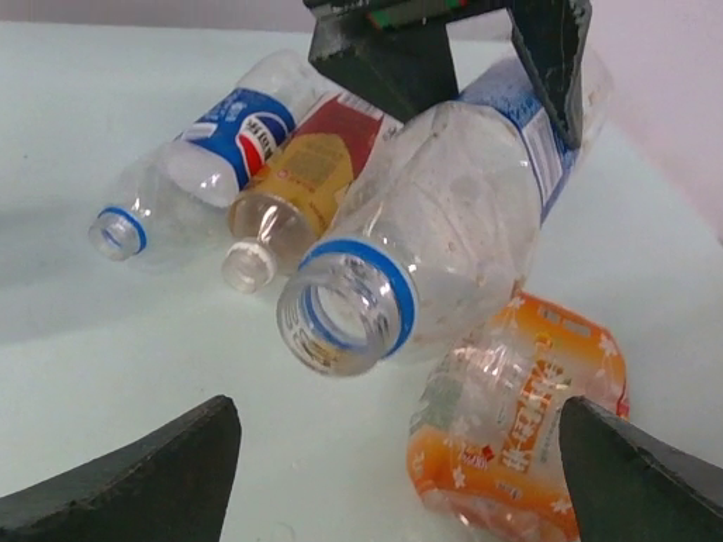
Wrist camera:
**Quick check: is the bottle at <540, 358> within 21 inches of the fingertips on the gripper, as the crow flies?**
Yes.

**To put the white cap at <251, 263> where the bottle at <540, 358> is, should it go right or left in the photo?**
Right.

**Is the blue label at <242, 130> situated to the left of the gripper?**
Yes.

**Along the gripper's pointing axis, does a displacement of 4 inches bring the fingertips beyond the plane level with the white cap at <251, 263>?**
No.

**To put the blue label at <242, 130> at the bottle at <540, 358>, which way in the frame must it move? Answer with up or down.**
Down.

